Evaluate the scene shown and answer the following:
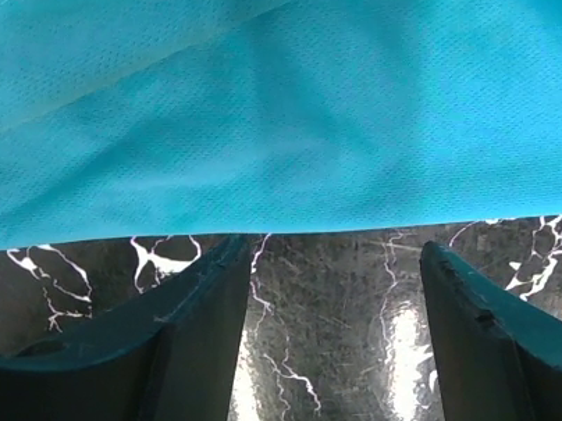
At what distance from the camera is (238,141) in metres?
0.17

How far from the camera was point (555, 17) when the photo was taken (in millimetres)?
150

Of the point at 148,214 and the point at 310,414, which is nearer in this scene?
the point at 148,214

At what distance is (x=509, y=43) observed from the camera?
154 mm

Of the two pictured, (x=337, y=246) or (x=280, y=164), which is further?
(x=337, y=246)

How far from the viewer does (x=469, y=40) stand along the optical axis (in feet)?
0.51

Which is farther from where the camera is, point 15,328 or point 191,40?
point 15,328

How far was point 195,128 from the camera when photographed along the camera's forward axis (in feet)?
0.56

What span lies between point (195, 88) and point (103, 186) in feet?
0.15

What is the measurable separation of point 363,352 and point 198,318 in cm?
15.2

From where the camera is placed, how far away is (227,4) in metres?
0.15

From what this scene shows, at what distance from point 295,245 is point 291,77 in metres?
0.07

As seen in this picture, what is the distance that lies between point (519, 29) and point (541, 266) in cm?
10.1

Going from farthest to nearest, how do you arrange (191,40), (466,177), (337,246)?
(337,246) > (466,177) > (191,40)

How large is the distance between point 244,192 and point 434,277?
7.5 centimetres

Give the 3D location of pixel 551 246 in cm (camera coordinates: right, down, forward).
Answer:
(10.6, 1.5, 20.4)

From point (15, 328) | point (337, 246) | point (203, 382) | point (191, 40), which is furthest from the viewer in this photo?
point (15, 328)

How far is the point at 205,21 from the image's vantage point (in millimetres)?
148

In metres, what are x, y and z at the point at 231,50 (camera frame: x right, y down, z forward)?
(-0.015, -0.048, 0.161)

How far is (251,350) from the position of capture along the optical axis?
24.0cm

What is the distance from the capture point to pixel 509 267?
0.21m

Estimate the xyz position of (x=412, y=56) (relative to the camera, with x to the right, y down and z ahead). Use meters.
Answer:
(0.040, -0.047, 0.159)

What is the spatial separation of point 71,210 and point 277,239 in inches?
2.85
